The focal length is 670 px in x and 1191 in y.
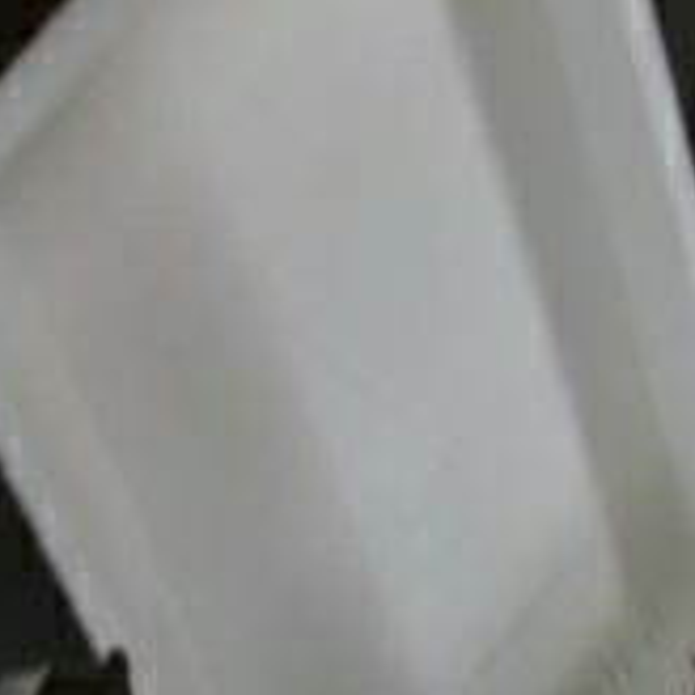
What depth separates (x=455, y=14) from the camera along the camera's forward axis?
197mm

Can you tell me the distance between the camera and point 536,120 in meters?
0.206

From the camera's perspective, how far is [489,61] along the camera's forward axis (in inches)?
7.91

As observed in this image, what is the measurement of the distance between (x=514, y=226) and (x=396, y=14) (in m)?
0.053

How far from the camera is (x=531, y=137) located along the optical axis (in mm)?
206

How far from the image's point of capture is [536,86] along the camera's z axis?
204 millimetres

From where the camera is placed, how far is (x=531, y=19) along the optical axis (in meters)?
0.201

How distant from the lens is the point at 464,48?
199 mm

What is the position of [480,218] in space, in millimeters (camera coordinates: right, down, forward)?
(42, -23, 207)

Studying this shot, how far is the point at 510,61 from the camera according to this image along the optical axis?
0.662 ft

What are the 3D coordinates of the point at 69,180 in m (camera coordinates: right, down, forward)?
(-0.074, -0.025, 0.182)

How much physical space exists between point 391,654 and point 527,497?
5.4cm

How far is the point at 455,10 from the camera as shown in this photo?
19.7 centimetres

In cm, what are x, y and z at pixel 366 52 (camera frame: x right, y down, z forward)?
(0.6, -4.8, 19.4)
